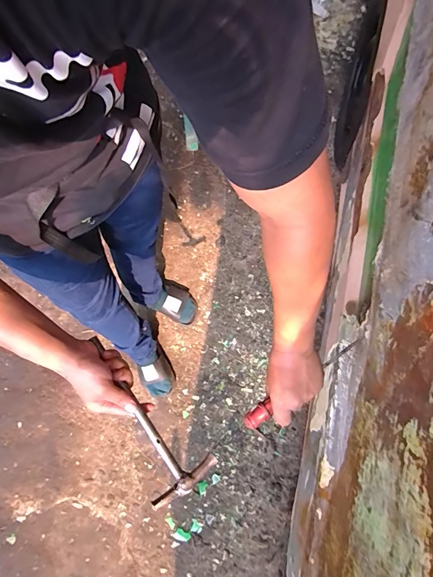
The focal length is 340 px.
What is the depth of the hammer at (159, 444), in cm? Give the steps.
Opposite edges: (95, 336), (159, 507)
Real size across the view: about 26.1 cm
Size in the image = sqrt((159 - 95)^2 + (507 - 336)^2) = 183 px
Distance = focal length * real size / size in the image = 340 * 26.1 / 183 = 48.5 cm
